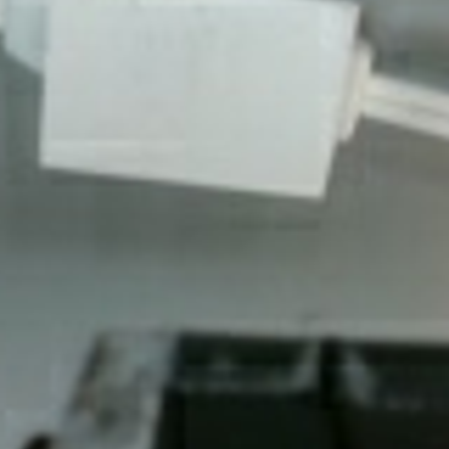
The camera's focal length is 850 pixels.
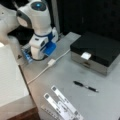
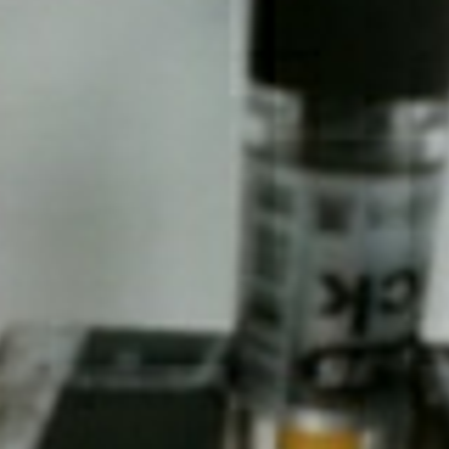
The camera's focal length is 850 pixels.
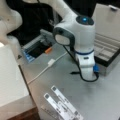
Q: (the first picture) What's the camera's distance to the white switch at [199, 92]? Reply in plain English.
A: The estimated depth of the white switch at [199, 92] from the camera is 128 millimeters.
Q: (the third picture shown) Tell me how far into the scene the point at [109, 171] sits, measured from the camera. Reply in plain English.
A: The point at [109, 171] sits 139 millimeters from the camera.
